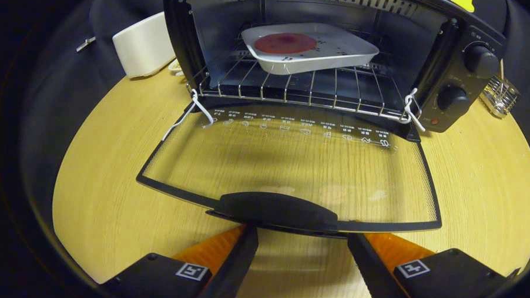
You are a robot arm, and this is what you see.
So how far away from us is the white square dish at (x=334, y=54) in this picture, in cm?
17.3 cm.

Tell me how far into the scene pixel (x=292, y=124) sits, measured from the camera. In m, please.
0.215 m.

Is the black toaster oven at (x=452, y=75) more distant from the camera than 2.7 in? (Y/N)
Y.

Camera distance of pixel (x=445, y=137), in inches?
7.2 in.

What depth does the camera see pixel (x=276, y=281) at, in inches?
4.6 in.

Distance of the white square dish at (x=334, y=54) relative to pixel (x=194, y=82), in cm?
15.5 cm.

